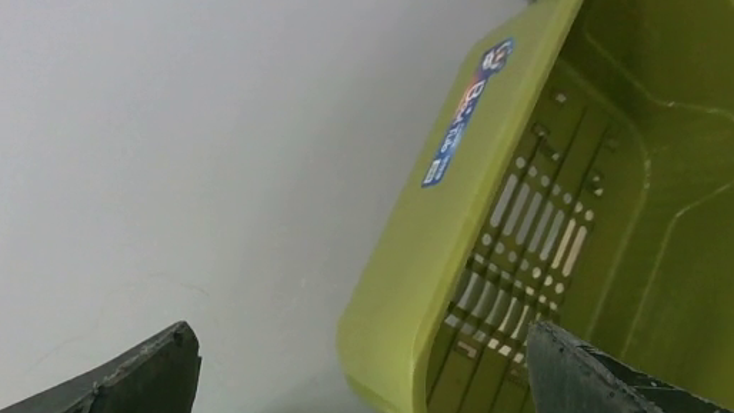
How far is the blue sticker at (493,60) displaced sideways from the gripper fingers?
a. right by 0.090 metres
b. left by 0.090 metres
a. right by 0.090 metres
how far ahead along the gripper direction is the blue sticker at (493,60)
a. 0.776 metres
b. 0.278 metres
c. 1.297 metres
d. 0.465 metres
b. 0.278 metres
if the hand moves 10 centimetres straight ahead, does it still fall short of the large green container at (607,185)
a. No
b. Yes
b. Yes
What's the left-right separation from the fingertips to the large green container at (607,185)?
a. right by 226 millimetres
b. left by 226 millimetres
a. right by 226 millimetres
